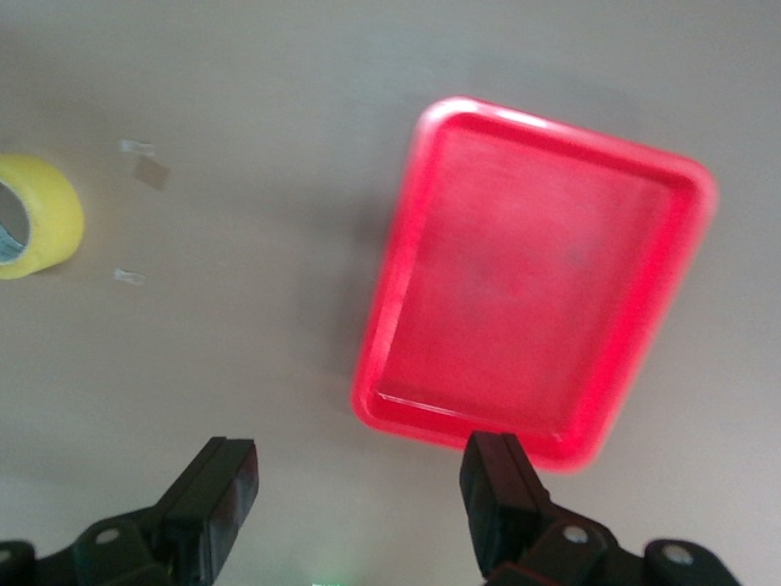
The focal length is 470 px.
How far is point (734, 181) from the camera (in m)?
0.43
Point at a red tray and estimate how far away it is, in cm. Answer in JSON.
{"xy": [536, 281], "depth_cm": 46.4}
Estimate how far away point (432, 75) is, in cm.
41.1
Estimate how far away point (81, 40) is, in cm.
41.7
